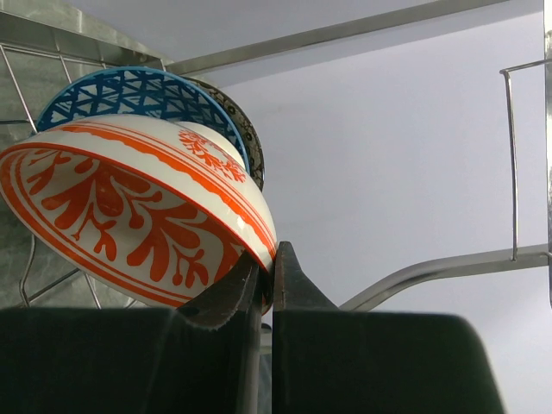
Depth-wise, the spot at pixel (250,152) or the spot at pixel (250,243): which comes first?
The spot at pixel (250,243).

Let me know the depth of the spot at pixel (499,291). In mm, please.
Around 607 mm.

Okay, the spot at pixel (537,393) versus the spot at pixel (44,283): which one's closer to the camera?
The spot at pixel (44,283).

